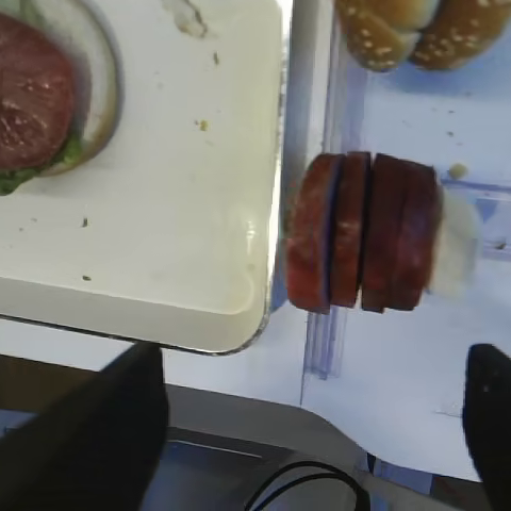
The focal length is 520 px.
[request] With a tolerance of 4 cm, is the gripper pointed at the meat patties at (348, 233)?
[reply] Yes.
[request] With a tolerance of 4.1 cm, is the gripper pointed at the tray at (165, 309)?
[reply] No.
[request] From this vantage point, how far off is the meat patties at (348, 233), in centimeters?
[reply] It's roughly 18.3 cm from the lens.
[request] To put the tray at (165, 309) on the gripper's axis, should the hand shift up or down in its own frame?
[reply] Move down.
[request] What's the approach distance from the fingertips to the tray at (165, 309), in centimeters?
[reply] It's 14.0 cm.
